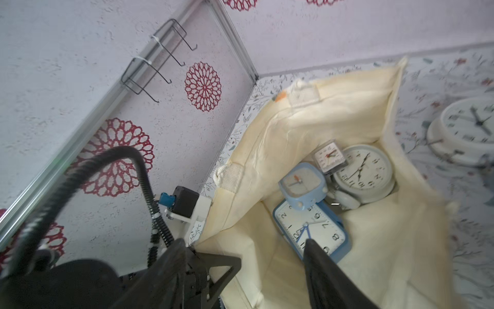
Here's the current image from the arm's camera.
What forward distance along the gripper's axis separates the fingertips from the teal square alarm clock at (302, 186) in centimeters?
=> 24.5 cm
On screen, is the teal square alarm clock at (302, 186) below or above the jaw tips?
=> above
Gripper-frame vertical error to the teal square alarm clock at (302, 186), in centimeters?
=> 14.2 cm down
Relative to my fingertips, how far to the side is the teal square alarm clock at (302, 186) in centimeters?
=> 12.4 cm to the right
